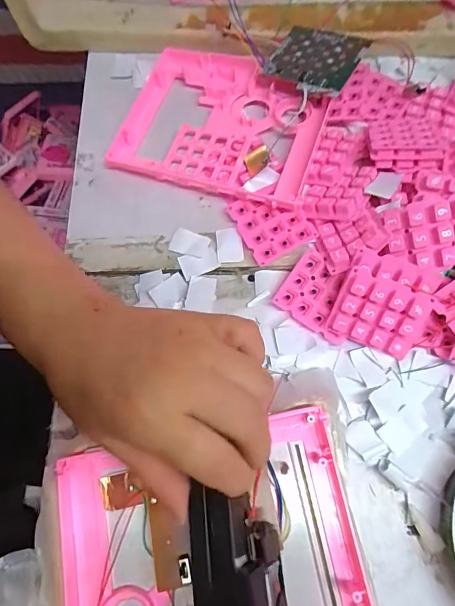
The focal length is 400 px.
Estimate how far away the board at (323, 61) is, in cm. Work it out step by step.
Endpoints: (283, 41), (353, 72)
Real size ~ 6.3 cm
Size in the image = sqrt((353 - 283)**2 + (72 - 41)**2) = 77 px
Depth = focal length * real size / size in the image = 400 * 6.3 / 77 = 32.7 cm
